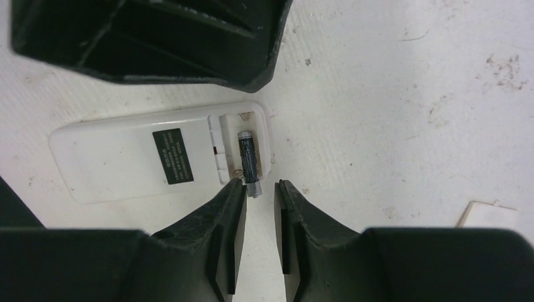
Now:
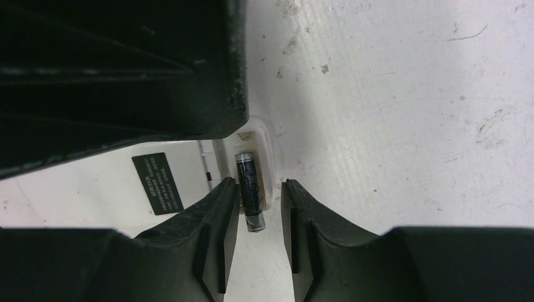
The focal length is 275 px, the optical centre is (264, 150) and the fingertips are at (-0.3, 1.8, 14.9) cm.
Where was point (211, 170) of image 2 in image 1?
[217, 145]
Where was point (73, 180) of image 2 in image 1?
[101, 152]
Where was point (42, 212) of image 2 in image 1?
[71, 182]
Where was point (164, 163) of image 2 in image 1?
[179, 138]
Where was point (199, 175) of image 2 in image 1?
[208, 148]
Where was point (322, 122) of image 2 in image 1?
[306, 106]
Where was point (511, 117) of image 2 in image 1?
[452, 102]
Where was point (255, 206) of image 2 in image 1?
[254, 175]
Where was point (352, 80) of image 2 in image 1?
[329, 71]
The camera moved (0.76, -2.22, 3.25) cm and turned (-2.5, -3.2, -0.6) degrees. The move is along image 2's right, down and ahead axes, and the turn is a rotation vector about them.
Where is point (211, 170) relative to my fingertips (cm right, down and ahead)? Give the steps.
Match in image 1: (217, 145)
Lens distortion: small
With the camera's turn undone = (217, 145) rotated by (2.5, 3.2, 0.6) degrees = (233, 133)
Shift in y = 133 - 170 = -37 px
Pixels from centre = 133 - 150 = -17 px
Depth = (focal length * move down - pixels from centre * move ahead) / shift = (275 * (-2.22) - (-17) * 3.25) / (-37) = (-610.5 - (-55.25)) / (-37) = -555.25 / (-37) = 15.0 cm
Right of the camera = (x - centre x) * depth / focal length = (211 - 264) * 15.0 / 275 = -2.9 cm
Down from the camera = (y - centre y) * depth / focal length = (170 - 150) * 15.0 / 275 = 1.1 cm
Offset = (right, down, depth) - fingertips = (-2.9, 1.1, 15.0) - (-0.3, 1.8, 14.9) = (-2.6, -0.7, 0.1) cm
Between the fingers? maybe
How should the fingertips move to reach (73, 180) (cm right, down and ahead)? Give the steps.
Match in image 1: (101, 152)
Lens distortion: small
With the camera's turn undone = (101, 152) rotated by (2.5, 3.2, 0.6) degrees = (121, 139)
Shift in x = 121 - 73 = 48 px
Pixels from centre = 121 - 264 = -143 px
Depth = (focal length * move right - pixels from centre * move ahead) / shift = (275 * 0.76 - (-143) * 3.25) / 48 = (209 - (-464.75)) / 48 = 673.75 / 48 = 14.0 cm
Right of the camera: about -9.9 cm
Down from the camera: about 1.6 cm
Offset = (right, down, depth) - fingertips = (-9.9, 1.6, 14.0) - (-0.3, 1.8, 14.9) = (-9.6, -0.2, -0.9) cm
Between the fingers? no
